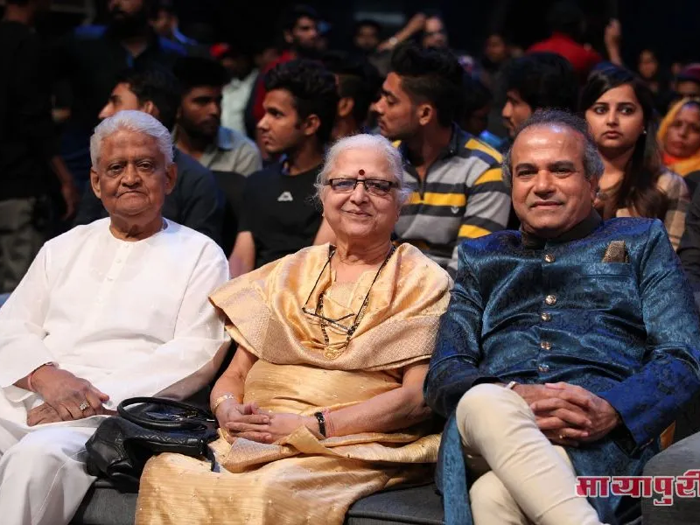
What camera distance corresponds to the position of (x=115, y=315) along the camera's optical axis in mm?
3699

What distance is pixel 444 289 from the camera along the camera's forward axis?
3.44 metres

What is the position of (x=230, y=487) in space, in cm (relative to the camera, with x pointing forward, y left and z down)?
(304, 32, 60)

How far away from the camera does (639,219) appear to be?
3242mm

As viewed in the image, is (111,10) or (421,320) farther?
(111,10)

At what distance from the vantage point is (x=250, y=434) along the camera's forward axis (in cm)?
324

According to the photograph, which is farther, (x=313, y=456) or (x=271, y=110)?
(x=271, y=110)

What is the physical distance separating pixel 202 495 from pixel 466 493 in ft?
2.35

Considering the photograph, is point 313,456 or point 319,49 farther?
point 319,49

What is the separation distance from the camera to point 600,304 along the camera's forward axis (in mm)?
3125

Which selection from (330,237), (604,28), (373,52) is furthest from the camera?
(373,52)

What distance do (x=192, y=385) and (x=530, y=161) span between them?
1.28 metres

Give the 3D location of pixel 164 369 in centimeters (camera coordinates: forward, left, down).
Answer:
(359, 58, 34)

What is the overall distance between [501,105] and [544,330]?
276 centimetres

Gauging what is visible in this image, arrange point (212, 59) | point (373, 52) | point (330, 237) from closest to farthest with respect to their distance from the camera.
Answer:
point (330, 237) → point (212, 59) → point (373, 52)

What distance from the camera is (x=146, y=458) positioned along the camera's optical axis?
332 cm

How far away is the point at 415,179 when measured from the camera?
4.41 m

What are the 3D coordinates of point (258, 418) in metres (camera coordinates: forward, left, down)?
(3.25, 0.26, 0.44)

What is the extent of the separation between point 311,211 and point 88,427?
1.44 metres

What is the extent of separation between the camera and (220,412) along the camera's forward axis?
3380 mm

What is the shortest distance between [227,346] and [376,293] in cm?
57

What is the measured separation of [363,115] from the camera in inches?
226

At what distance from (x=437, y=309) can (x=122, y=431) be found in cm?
98
